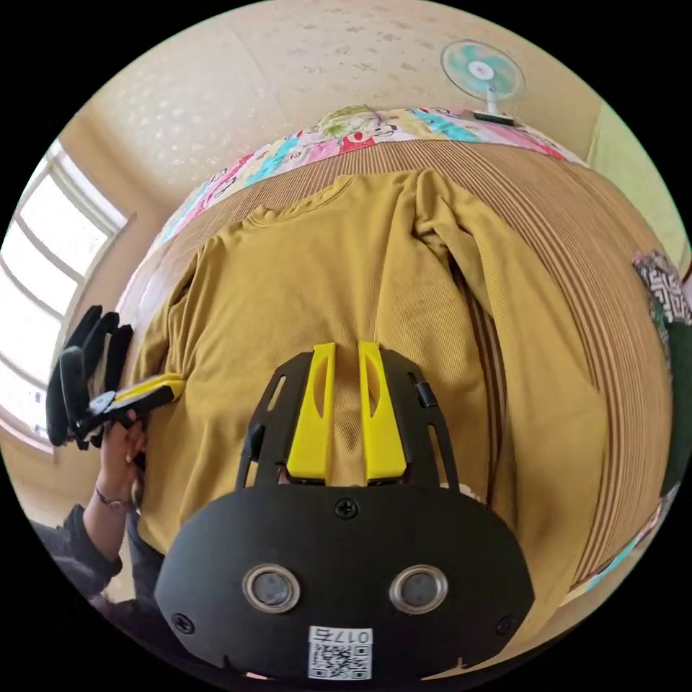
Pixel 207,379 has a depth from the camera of 207 mm.
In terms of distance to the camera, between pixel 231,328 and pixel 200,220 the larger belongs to pixel 200,220.
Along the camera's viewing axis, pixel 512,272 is 124 mm out.
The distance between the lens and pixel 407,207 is 194 mm.
